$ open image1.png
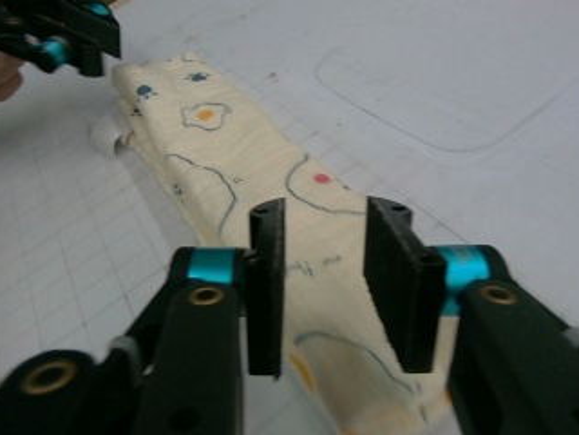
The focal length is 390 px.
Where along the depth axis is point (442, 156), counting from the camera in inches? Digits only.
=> 8.0
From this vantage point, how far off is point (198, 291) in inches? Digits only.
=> 2.7
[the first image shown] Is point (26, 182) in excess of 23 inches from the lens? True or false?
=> false
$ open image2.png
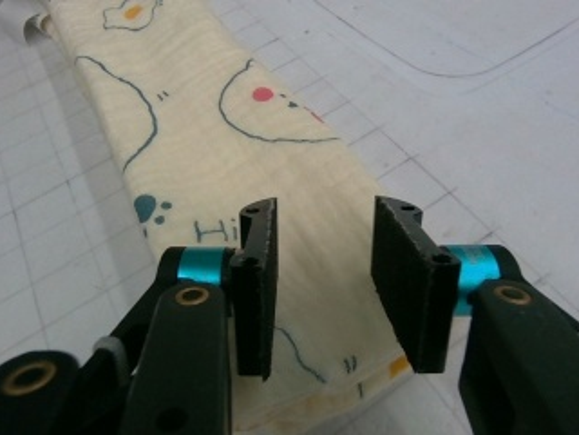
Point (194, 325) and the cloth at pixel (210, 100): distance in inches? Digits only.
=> 4.1
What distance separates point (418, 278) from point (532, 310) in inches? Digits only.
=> 0.7
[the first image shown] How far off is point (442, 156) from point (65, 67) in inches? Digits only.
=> 15.4
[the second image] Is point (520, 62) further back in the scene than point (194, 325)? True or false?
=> true
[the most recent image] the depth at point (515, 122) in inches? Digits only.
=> 5.9
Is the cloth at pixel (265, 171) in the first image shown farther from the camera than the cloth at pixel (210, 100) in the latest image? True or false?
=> true
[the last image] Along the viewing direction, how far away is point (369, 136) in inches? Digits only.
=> 6.1
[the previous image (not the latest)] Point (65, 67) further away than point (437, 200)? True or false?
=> true
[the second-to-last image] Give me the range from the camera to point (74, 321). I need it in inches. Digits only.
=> 7.9
